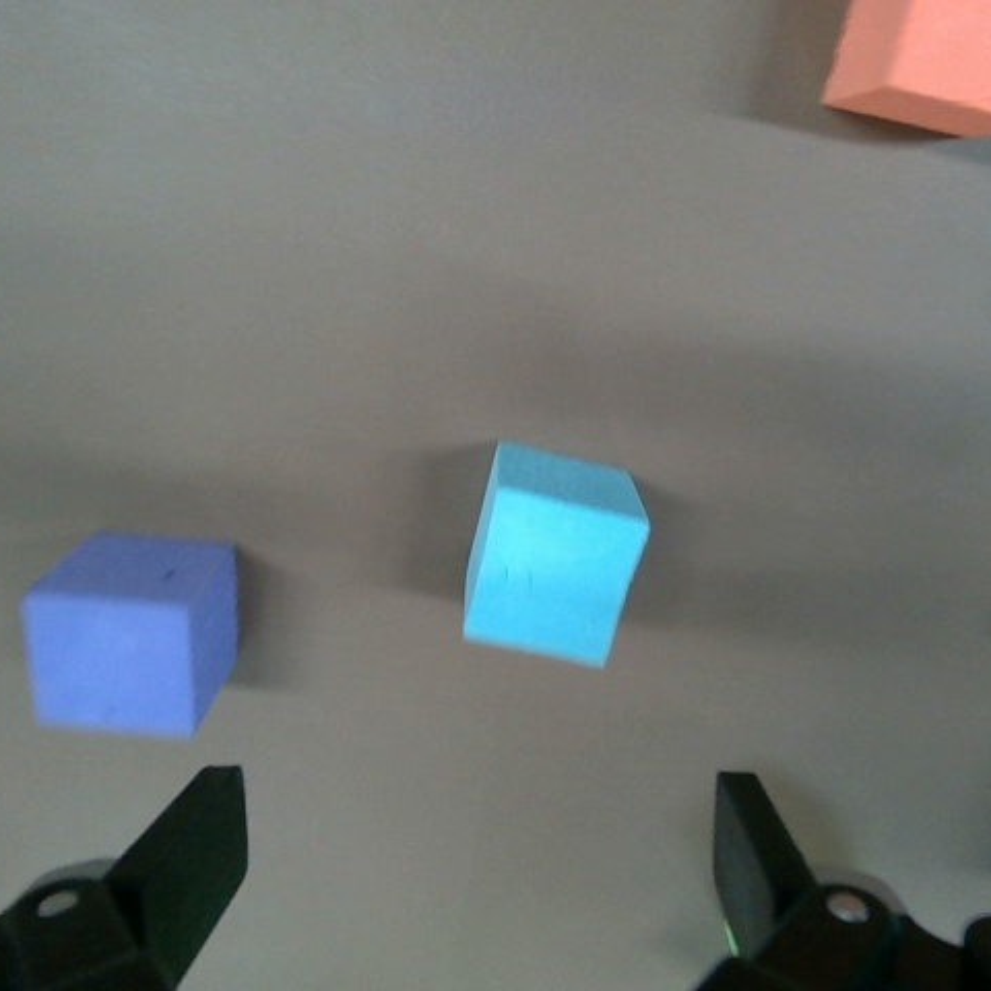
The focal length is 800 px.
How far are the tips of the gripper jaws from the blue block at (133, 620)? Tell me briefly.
I estimate 20.3 cm.
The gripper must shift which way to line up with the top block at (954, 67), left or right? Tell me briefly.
The answer is right.
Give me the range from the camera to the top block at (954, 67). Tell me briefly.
It's roughly 24.3 cm from the lens.
